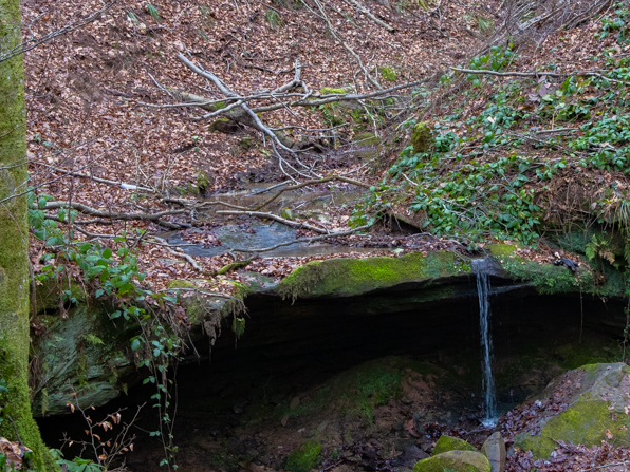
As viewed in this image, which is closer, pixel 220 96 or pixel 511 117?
pixel 511 117

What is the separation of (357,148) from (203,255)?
15.4 feet

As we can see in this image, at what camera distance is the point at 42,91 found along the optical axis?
1165 centimetres

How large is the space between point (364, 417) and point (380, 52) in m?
8.88

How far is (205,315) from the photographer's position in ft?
25.3

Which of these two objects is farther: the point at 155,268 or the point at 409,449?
the point at 409,449

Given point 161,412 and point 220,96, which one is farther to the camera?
point 220,96

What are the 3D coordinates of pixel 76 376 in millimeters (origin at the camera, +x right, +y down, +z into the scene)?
(-2034, 1205, 7423)

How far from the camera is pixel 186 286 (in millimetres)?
7753

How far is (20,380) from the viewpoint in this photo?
517 cm

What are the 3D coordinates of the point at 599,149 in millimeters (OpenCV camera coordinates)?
(3653, -1106, 9561)

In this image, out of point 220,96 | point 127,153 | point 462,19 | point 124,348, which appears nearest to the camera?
point 124,348

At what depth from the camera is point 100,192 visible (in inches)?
388

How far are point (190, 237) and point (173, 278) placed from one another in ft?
4.30

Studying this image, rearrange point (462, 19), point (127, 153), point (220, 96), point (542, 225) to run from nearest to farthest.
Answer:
1. point (542, 225)
2. point (127, 153)
3. point (220, 96)
4. point (462, 19)

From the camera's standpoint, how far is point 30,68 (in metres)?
11.7

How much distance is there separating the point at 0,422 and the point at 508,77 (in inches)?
343

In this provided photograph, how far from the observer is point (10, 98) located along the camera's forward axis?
5032mm

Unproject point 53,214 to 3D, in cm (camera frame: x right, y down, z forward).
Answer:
(-257, -24, 841)

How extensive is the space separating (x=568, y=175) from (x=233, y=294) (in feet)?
14.6

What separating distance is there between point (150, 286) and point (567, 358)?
5600mm

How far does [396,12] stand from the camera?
57.6ft

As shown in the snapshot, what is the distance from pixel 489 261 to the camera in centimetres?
899
